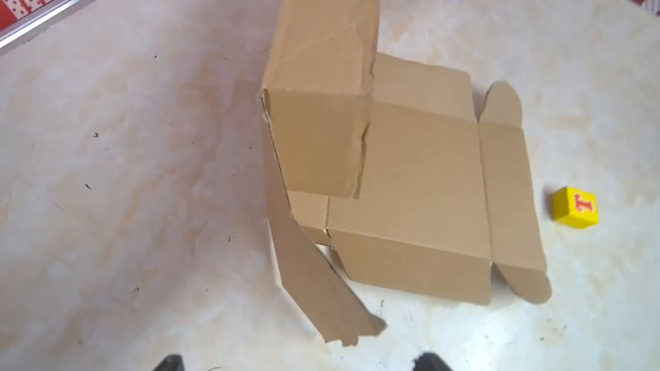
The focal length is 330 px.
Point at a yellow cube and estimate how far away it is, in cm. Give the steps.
Pixel: (575, 212)
Opposite edges: (575, 188), (575, 227)
Span in pixels = 227 - 188 = 39 px
Physical span ≈ 3.5 cm
Distance = focal length · physical span / span in pixels = 330 · 3.5 / 39 = 29.6 cm
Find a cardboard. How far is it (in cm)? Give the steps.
Pixel: (317, 83)
Opposite edges: (273, 43), (375, 52)
Span in pixels = √((375 - 273)² + (52 - 43)²) = 102 px
Physical span ≈ 4.6 cm
Distance = focal length · physical span / span in pixels = 330 · 4.6 / 102 = 14.9 cm
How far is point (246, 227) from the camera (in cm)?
27.8
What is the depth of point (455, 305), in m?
0.273
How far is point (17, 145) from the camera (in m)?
0.282
